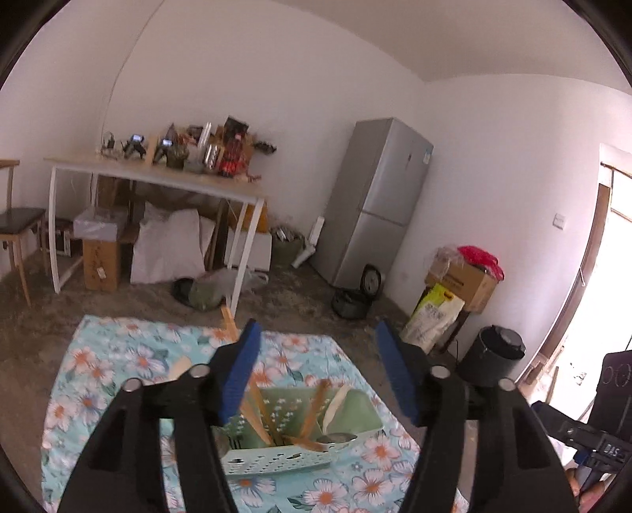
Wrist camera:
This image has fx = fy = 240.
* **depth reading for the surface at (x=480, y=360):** 1.1 meters.
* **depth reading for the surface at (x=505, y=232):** 1.4 meters.
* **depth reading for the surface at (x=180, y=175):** 0.9 meters.
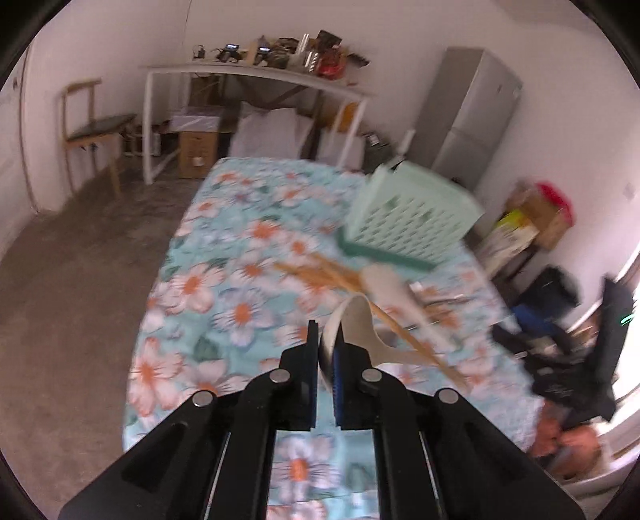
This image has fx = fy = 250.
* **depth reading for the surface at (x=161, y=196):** 1.0 meters.
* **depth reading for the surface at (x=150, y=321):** 0.2 meters.
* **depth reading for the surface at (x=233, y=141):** 1.2 meters.
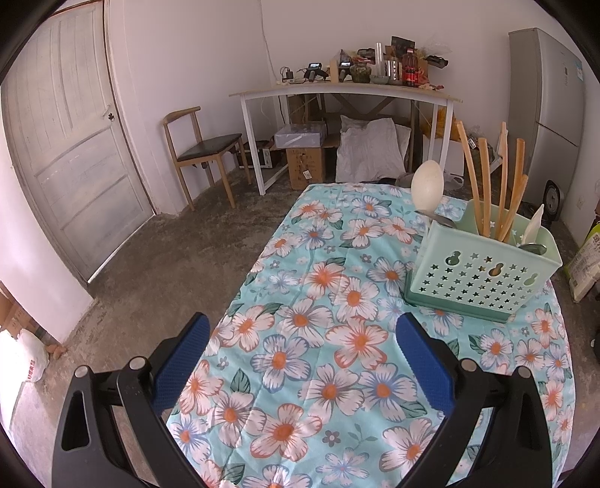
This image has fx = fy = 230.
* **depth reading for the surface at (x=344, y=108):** 1.6 meters.
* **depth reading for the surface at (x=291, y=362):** 0.2 meters.
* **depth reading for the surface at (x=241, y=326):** 0.3 meters.
